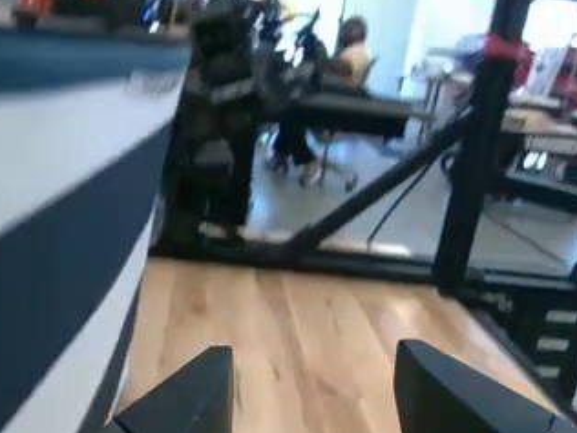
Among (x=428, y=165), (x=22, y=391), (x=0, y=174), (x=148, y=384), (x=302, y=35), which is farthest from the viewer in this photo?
(x=428, y=165)

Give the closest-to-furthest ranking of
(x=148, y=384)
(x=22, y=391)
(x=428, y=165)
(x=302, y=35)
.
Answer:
1. (x=22, y=391)
2. (x=148, y=384)
3. (x=302, y=35)
4. (x=428, y=165)

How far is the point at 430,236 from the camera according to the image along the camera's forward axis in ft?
2.830

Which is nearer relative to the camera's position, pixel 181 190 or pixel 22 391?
pixel 22 391

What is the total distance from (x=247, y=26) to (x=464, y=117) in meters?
0.306

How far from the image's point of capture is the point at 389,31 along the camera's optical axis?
162.31 inches

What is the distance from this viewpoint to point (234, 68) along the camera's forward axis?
0.596 metres

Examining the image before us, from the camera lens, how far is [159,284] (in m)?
0.621

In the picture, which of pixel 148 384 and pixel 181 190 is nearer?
pixel 148 384

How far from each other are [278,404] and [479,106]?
1.544 ft

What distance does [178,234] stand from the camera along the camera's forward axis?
2.445 ft

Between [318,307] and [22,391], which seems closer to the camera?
[22,391]

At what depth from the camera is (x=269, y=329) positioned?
0.557 meters

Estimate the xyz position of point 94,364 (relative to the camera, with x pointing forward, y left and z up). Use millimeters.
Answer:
(277, 94, -71)

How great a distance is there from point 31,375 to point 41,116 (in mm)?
86

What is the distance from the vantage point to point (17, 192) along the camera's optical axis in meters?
0.145

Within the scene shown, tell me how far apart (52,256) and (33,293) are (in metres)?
0.014

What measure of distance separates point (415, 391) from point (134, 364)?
0.410m

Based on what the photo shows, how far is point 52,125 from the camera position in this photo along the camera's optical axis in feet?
0.523

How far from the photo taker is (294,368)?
0.499 metres

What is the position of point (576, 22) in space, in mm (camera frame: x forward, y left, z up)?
(4005, -1869, 1253)

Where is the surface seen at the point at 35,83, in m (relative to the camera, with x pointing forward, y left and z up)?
(0.143, 0.061, 0.032)

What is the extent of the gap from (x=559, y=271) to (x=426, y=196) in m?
0.206
